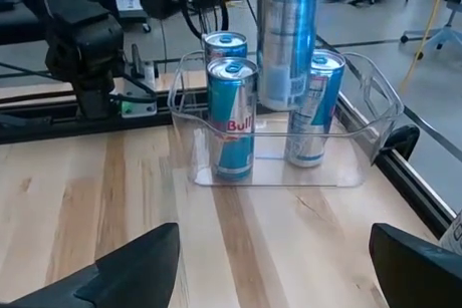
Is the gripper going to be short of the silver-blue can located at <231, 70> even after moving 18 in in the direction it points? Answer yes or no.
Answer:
no
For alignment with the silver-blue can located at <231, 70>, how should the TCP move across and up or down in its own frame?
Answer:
2.4 cm to the left, 4.6 cm up
